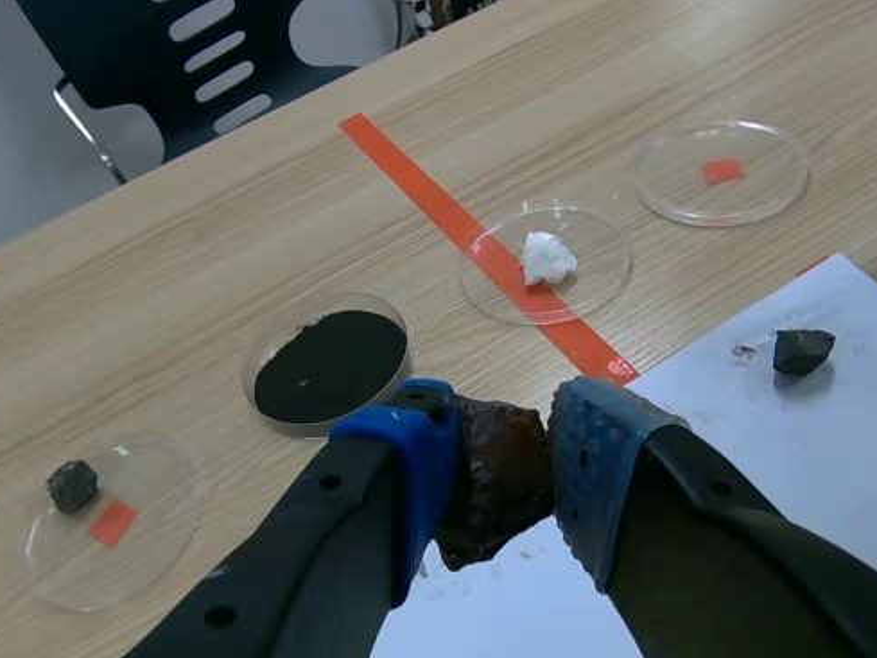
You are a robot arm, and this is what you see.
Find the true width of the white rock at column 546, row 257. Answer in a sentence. The span of the white rock at column 546, row 257 from edge to edge is 2.7 centimeters.
